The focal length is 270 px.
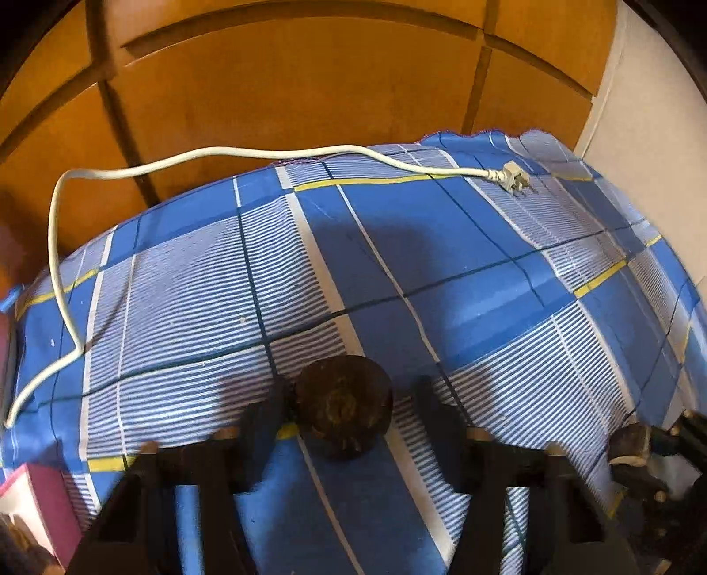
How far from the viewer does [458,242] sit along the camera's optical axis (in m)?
0.177

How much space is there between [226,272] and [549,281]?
0.227 metres

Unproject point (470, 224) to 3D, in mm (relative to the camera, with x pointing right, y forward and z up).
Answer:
(93, 191, 66)

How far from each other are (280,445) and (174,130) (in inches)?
10.20

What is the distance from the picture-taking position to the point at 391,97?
8.66 inches

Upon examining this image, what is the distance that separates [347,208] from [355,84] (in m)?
0.146

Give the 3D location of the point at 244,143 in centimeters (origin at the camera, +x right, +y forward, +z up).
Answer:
(-10.2, 21.0, 15.6)

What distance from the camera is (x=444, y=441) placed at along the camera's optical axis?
7.5 cm

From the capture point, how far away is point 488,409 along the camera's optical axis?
119 mm

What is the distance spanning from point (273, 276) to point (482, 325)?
4.90 inches

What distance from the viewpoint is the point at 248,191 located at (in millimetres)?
190

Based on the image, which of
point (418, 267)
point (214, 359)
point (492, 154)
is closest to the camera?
point (214, 359)

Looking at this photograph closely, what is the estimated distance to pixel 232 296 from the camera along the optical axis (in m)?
0.145

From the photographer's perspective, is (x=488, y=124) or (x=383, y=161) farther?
(x=488, y=124)

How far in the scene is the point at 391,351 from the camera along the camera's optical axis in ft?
0.438

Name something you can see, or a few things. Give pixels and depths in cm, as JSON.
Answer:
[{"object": "dark round fruit", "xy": [344, 406], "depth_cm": 10.0}, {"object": "blue checked cloth", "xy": [442, 274], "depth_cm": 16.1}]

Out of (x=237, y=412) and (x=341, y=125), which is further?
(x=341, y=125)

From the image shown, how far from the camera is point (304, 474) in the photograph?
10.2 cm
